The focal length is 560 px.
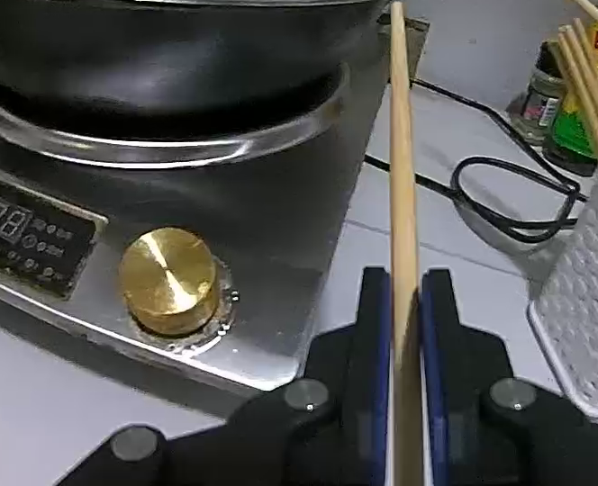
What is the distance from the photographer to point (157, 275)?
0.684ft

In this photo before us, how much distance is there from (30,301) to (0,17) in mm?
122

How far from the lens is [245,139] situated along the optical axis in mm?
294

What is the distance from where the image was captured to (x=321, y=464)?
0.076 m

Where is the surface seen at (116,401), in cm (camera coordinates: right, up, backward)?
(-9.4, -8.3, -26.4)

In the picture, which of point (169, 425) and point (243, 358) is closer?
point (243, 358)

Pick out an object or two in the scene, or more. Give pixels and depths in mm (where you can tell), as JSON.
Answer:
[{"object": "wooden chopstick", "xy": [401, 139]}, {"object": "power cord", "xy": [494, 195]}, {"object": "induction cooker", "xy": [73, 211], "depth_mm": 249}]

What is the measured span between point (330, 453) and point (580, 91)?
0.815 feet

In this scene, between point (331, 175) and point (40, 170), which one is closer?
point (40, 170)

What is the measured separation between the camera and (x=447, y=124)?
54.6 cm

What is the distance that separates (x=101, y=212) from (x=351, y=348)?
188 millimetres

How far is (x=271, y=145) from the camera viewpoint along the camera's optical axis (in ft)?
0.992

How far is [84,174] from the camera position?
0.268 m

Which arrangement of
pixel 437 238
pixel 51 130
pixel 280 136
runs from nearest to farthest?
pixel 51 130 < pixel 280 136 < pixel 437 238

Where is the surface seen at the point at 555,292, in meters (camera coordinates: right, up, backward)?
(0.156, -0.035, -0.316)

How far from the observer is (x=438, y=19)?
0.562 metres

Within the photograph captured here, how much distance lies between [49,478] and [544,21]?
0.611 m

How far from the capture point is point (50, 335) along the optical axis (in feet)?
0.937
